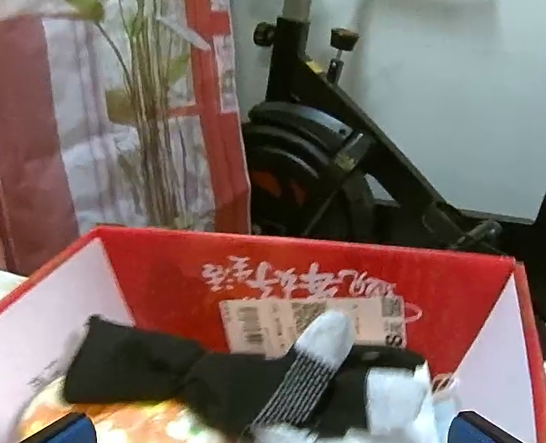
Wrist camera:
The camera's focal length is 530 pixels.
Q1. With pixel (x=227, y=25) as zero, what's the depth of pixel (x=363, y=103)?
A1. 331 mm.

Q2. So is the black sock located at (x=153, y=370) further from the camera than 120 mm, would you say? Yes or no?
A2. Yes.

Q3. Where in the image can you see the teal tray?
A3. No teal tray visible.

Q4. What's the depth to the exercise bike located at (x=369, y=137)?
A4. 1029 mm.

